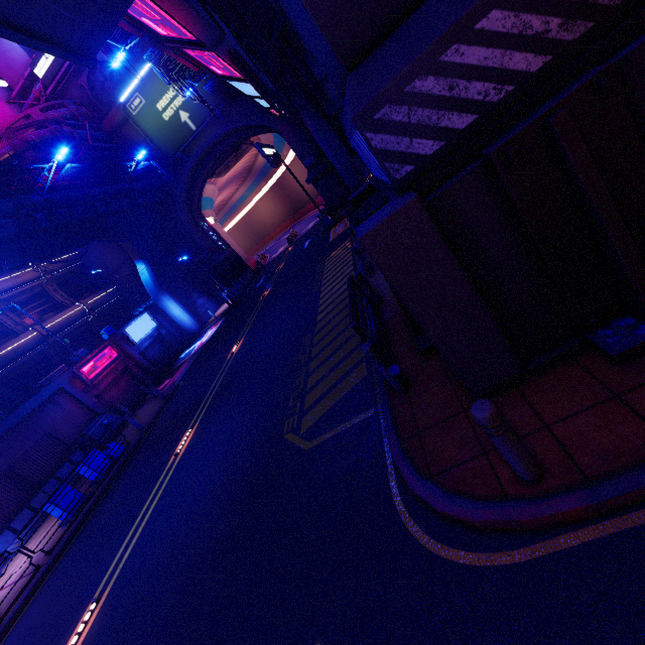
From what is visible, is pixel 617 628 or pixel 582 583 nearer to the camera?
pixel 617 628

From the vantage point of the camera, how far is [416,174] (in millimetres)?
3570

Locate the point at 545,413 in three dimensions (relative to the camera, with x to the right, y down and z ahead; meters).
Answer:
(2.47, 1.01, 3.57)

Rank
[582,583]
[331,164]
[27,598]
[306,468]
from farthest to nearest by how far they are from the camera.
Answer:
1. [331,164]
2. [27,598]
3. [306,468]
4. [582,583]

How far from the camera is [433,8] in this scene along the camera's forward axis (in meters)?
3.12

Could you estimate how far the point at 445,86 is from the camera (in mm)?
3197

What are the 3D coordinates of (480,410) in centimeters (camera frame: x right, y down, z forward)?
(139, 78, 284)

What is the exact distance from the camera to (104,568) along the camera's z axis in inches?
319

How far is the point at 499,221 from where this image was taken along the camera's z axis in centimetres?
340

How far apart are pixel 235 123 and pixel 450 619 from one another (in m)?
33.6

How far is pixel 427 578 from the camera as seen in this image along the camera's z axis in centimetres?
331

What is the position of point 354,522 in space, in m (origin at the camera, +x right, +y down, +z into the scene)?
(0.43, 2.71, 4.37)

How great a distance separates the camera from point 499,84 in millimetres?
3170

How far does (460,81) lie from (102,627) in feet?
34.8

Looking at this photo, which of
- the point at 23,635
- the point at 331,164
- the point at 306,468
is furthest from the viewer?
the point at 331,164

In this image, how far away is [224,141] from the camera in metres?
31.2

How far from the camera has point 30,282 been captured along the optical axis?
27.5 m

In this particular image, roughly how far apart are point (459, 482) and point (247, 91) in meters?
20.8

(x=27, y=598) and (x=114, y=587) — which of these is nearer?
(x=114, y=587)

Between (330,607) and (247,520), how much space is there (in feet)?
8.48

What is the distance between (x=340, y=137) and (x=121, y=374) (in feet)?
86.9

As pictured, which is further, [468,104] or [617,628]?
[468,104]

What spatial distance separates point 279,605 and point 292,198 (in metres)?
59.1
